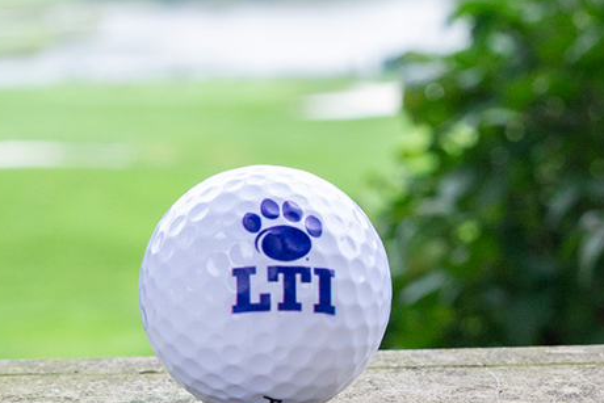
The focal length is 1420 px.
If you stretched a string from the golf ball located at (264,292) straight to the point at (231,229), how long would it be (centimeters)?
1.2 centimeters
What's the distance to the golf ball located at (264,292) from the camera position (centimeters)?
24.0 centimeters
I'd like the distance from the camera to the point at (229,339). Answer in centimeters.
24.1 centimeters
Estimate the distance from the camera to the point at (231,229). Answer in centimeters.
24.2 centimeters
